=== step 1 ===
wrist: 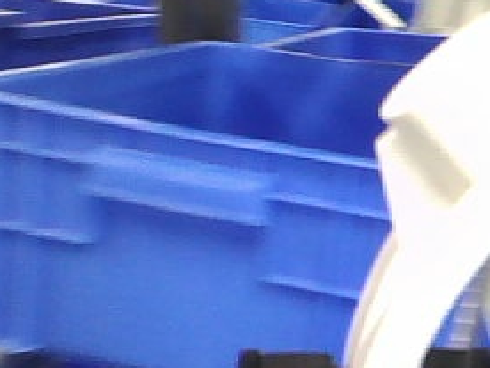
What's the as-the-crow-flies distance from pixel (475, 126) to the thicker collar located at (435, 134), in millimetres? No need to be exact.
7
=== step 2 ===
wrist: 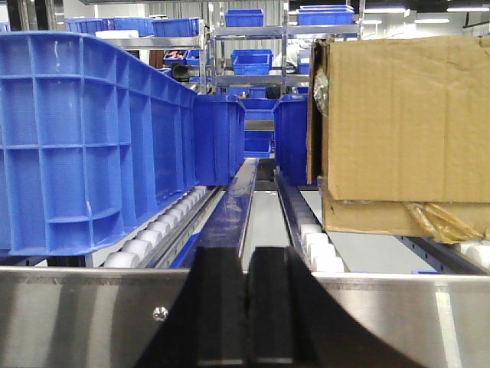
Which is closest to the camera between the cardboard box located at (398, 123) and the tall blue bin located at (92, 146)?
tall blue bin
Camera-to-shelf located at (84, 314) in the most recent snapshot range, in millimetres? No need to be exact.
239
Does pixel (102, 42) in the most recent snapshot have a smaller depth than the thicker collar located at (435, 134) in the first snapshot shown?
No.
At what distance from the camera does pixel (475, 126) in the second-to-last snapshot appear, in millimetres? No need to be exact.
111
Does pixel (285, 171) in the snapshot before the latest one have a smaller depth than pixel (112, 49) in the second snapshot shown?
No.
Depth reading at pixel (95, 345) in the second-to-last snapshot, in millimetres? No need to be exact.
583
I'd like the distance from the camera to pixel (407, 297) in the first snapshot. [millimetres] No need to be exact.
103
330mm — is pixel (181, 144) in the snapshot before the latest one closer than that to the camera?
No.
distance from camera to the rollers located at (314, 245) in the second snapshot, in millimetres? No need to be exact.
350
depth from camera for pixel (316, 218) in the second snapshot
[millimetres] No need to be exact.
459
